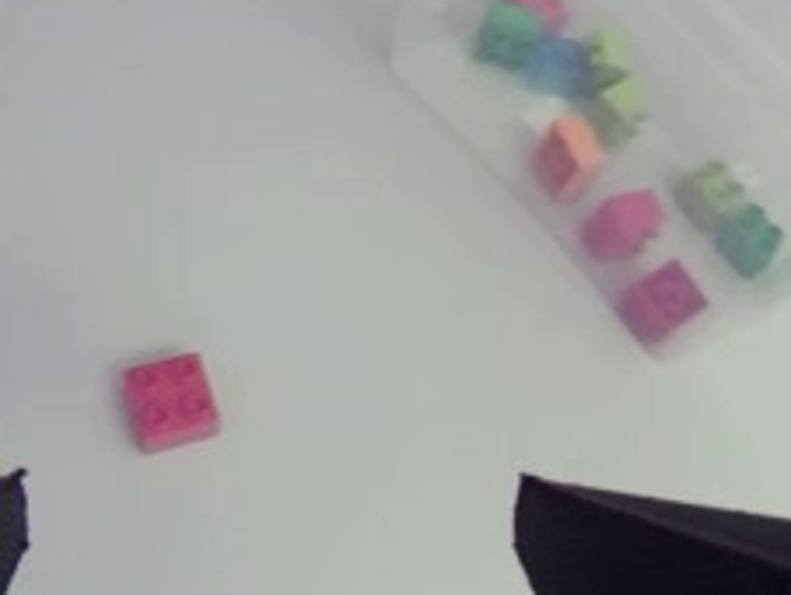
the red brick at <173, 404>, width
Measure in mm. About 38 mm.
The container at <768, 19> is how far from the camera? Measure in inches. Roughly 14.1 in from the viewpoint.
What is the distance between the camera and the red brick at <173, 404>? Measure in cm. Looks like 30.9 cm.
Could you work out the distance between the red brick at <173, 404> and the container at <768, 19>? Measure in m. Approximately 0.366 m.
